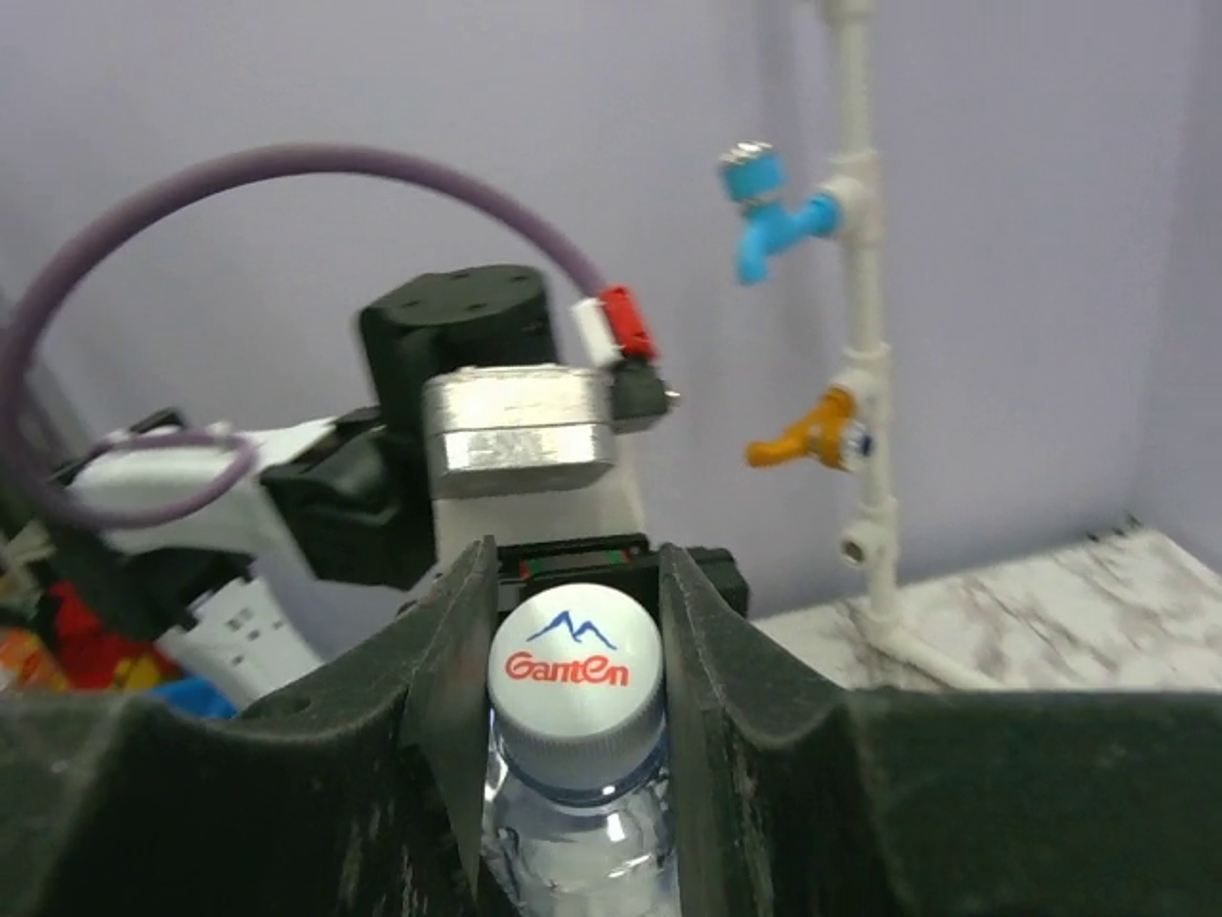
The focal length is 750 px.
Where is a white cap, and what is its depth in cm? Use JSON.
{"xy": [575, 660], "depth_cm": 11.9}
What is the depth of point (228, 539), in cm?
37.7
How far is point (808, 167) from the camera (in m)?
0.638
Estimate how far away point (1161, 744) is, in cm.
3.2
